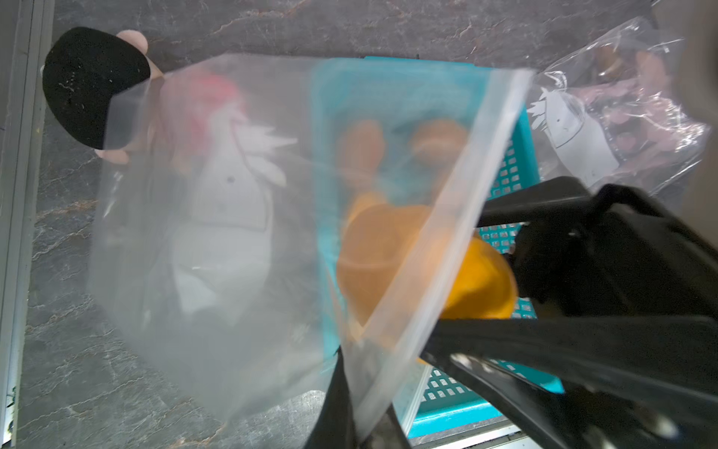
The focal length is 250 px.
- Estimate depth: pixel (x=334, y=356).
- Around 11.5 inches
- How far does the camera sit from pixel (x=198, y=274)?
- Around 11.6 inches
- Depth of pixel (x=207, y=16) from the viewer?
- Around 14.4 inches
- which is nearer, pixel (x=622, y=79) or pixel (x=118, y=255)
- Pixel (x=118, y=255)
